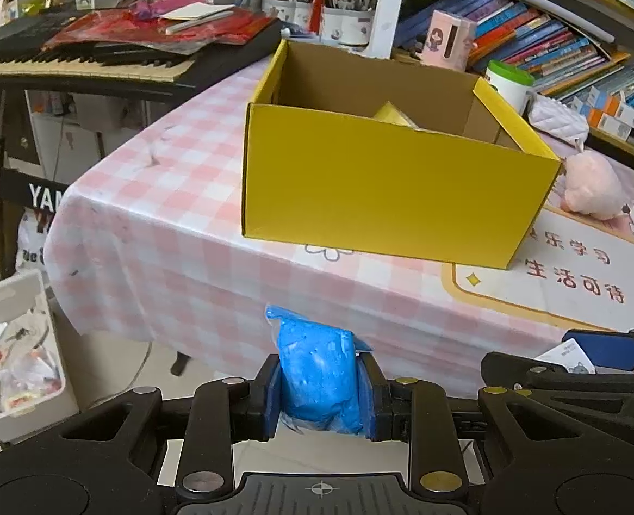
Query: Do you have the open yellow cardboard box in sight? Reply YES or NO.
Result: YES
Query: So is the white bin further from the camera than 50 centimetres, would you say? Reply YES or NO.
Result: YES
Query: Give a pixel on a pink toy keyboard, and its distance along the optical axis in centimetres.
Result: pink toy keyboard not visible
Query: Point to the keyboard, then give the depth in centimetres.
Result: [105, 64], 60.0 centimetres
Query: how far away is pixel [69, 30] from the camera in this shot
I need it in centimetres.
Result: 67.8 centimetres
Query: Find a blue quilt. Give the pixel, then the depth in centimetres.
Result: not in this picture
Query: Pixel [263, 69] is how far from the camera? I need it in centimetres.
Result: 66.6 centimetres
